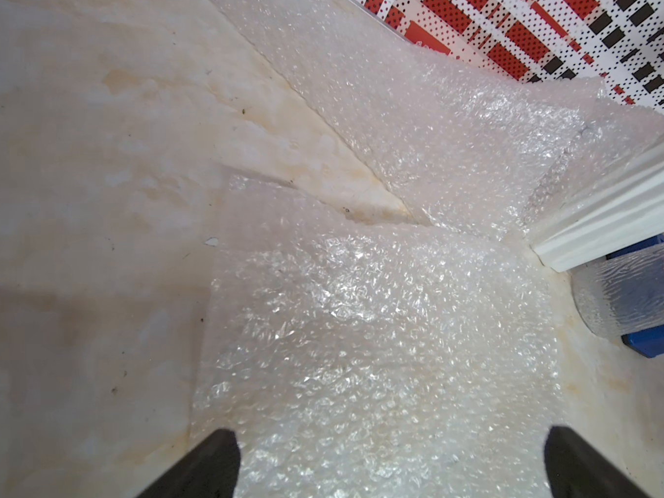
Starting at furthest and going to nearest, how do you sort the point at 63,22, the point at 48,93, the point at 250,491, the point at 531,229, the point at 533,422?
the point at 531,229, the point at 533,422, the point at 63,22, the point at 48,93, the point at 250,491

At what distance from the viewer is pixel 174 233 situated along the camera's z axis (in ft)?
0.682

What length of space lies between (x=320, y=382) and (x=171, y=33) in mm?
250

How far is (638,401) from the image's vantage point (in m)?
0.331

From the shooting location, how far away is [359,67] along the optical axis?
11.82 inches

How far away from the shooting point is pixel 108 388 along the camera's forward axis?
170mm

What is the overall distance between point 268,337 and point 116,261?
0.085m

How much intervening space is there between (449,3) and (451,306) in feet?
1.211

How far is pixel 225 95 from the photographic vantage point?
260 mm

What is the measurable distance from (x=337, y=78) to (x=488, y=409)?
0.288m

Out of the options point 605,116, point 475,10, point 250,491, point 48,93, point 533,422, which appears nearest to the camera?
point 250,491

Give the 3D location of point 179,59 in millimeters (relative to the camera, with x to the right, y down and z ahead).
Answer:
(-103, -124, 256)

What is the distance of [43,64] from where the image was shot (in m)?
0.218

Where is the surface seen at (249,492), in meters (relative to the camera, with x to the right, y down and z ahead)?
(-0.040, 0.115, 0.171)

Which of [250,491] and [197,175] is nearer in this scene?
[250,491]

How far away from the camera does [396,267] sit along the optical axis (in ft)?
0.855

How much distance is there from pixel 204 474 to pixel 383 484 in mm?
151

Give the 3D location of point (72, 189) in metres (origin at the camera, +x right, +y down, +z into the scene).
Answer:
(-0.131, -0.028, 0.198)

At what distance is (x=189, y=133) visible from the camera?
23.6 centimetres

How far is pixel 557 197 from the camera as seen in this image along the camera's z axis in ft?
1.032

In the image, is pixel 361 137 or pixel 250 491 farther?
pixel 361 137

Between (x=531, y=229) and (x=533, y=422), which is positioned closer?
(x=533, y=422)

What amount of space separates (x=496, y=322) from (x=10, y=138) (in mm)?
341
